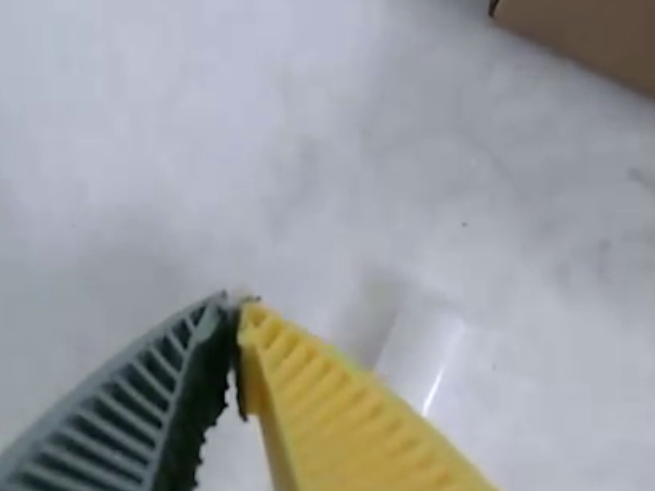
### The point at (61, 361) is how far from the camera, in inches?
about 6.9 in

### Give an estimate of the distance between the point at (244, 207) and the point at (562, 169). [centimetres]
about 7.5 cm

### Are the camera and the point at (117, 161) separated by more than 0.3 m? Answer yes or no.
no

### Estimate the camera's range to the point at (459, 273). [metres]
about 0.169 m

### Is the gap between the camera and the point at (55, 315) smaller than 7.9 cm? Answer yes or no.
no

